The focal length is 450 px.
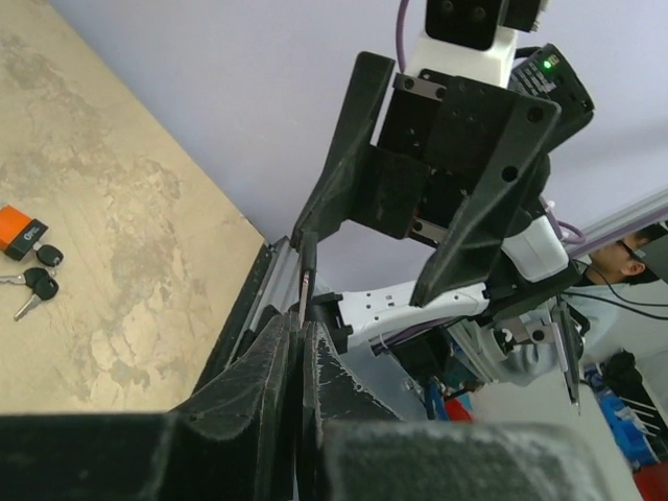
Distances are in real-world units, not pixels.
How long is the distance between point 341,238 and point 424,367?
38.4 centimetres

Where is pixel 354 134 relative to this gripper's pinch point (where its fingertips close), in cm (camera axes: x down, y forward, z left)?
(-8.6, 8.5, -2.2)

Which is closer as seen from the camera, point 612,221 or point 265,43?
point 265,43

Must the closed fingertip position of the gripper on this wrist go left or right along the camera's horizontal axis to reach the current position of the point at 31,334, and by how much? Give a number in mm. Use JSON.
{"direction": "left", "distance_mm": 272}

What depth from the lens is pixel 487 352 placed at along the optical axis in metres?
1.505

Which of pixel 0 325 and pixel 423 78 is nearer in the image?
pixel 423 78

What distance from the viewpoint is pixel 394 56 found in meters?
0.687

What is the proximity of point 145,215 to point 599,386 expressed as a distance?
3100 mm

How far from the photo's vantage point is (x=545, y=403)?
111.22 inches

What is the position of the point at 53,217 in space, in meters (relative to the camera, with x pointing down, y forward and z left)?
(-0.037, 0.489, 0.312)

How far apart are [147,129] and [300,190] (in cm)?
27.7

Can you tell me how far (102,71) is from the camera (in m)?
0.688

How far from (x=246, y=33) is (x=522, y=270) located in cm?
53.8

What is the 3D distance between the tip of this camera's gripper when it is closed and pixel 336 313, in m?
0.429

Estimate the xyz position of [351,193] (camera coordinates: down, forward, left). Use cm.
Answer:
(-3.2, 25.7, -1.0)

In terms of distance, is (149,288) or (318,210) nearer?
(318,210)

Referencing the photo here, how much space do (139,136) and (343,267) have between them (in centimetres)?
44.7

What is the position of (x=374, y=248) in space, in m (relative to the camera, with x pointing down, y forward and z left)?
(-0.003, 0.879, -0.077)

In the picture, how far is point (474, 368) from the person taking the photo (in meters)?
1.587

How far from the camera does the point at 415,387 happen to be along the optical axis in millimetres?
1030

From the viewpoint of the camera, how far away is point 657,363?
8.906ft

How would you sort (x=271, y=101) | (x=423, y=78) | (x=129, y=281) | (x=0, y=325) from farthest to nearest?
1. (x=271, y=101)
2. (x=129, y=281)
3. (x=0, y=325)
4. (x=423, y=78)

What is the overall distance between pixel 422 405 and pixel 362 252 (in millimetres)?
401

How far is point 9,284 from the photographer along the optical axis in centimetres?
41.4

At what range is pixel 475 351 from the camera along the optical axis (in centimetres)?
150.8

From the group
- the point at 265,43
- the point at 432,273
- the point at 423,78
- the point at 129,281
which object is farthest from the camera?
the point at 265,43

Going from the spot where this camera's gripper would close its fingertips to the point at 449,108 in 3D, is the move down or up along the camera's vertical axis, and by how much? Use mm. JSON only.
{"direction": "up", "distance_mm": 100}
